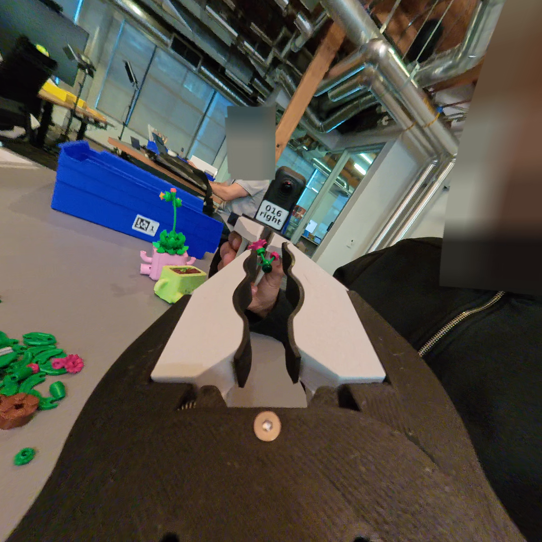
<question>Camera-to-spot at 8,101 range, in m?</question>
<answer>About 1.513 meters.</answer>
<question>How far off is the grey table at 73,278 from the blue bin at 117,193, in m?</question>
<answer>About 0.198 meters.</answer>
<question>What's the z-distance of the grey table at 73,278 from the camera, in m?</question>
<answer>About 0.261 meters.</answer>
